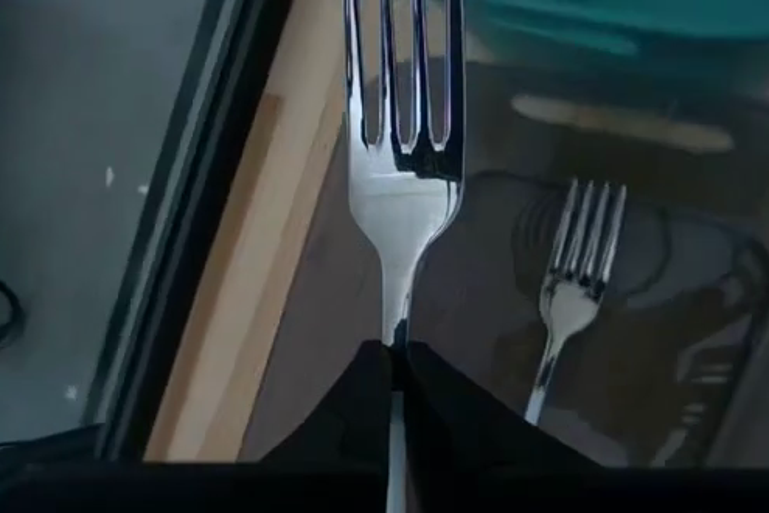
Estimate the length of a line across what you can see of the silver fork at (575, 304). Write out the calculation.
Real size: about 2.1 cm
Edges: (541, 294), (596, 310)
Size in the image = sqrt((596 - 541)^2 + (310 - 294)^2) = 57 px
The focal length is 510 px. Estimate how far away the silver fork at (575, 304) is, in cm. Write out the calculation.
Distance from the camera = focal length * real size / size in the image = 510 * 2.1 / 57 = 18.8 cm
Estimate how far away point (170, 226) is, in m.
0.27
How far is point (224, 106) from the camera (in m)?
0.26
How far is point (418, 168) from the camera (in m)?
0.11
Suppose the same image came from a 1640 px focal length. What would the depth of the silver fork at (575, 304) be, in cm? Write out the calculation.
Distance from the camera = focal length * real size / size in the image = 1640 * 2.1 / 57 = 60.4 cm
